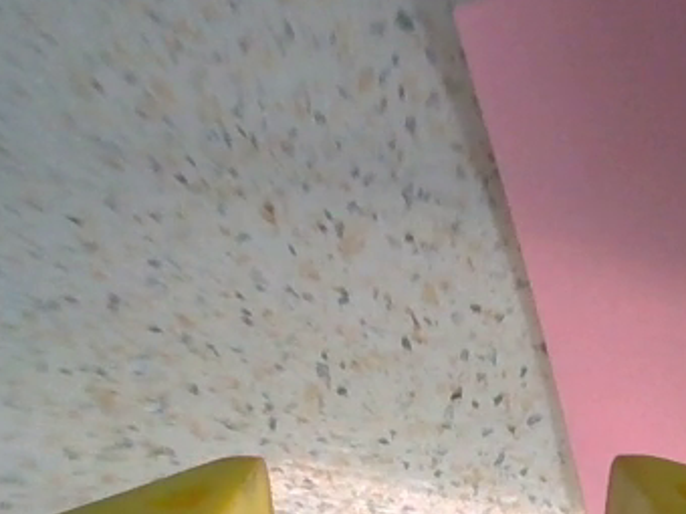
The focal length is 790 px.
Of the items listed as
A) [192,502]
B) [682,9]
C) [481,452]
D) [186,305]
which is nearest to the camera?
[192,502]

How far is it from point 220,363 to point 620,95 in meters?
0.108

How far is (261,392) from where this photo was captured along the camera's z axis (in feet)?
0.615

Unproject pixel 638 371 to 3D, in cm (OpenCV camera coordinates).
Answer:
(6.0, 2.3, 15.7)

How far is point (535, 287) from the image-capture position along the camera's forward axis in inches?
6.36

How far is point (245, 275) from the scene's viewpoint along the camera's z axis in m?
0.185

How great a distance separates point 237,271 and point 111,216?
0.114 ft

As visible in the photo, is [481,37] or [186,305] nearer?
[481,37]

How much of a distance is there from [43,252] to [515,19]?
0.418 ft

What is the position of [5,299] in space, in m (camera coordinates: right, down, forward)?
(-0.085, 0.010, 0.209)

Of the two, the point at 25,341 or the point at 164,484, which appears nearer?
the point at 164,484

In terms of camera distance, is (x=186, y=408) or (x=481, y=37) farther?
(x=186, y=408)

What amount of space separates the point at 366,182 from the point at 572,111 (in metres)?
0.046

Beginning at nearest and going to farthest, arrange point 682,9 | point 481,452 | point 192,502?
point 192,502 < point 682,9 < point 481,452

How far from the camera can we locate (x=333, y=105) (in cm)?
17.1

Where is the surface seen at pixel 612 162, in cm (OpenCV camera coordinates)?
(5.4, -1.9, 15.2)

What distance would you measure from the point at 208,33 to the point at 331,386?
0.276 feet

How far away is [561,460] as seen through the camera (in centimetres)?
16.5

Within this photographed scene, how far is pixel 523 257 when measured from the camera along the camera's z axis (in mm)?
162

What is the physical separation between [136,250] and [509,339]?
0.091 metres

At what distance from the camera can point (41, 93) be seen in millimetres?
197

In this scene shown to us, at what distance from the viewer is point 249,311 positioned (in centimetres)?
18.6

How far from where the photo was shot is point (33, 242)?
0.204 m
